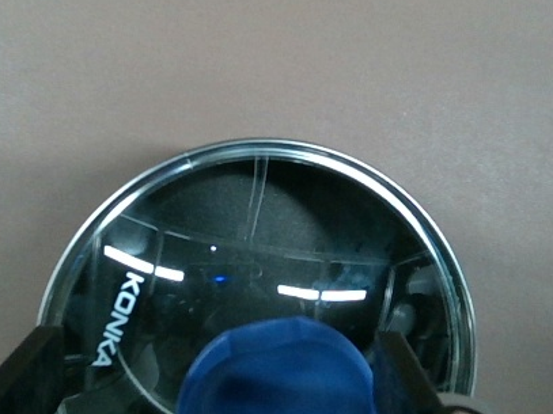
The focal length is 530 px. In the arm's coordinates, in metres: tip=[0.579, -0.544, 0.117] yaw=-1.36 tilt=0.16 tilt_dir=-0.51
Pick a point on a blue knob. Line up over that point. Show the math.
Blue knob: at (283, 399)
Going straight down, the gripper lands at: (219, 360)
Error right in the image ~ 0.018 m
Error up in the image ~ -0.009 m
Image right, in the arm's axes = (cos(yaw), sin(yaw)) = (cos(-1.36), sin(-1.36)) = (0.209, -0.978)
Image up, in the arm's axes = (-sin(yaw), cos(yaw)) = (0.978, 0.209)
Move = error right * image right + error up * image up = 0.018 * (0.209, -0.978) + (-0.009) * (0.978, 0.209) = (-0.005, -0.019) m
New position = tip + move = (0.579, -0.544) + (-0.005, -0.019) = (0.574, -0.563) m
Length of the move = sqrt((-0.005)**2 + (-0.019)**2) = 0.01965 m
Lined up to begin with (within 0.02 m)? 0.01965 < 0.02, so yes
